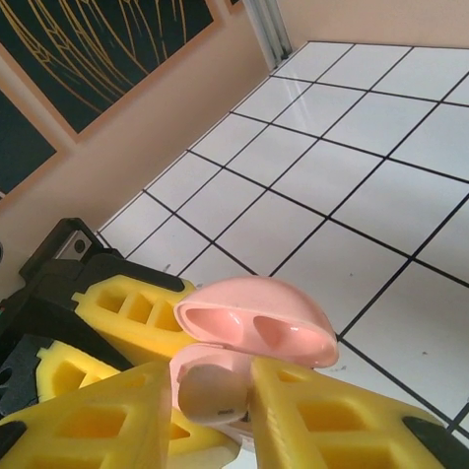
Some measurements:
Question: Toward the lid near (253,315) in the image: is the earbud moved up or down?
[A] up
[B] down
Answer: A

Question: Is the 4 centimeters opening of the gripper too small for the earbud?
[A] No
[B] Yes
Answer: A

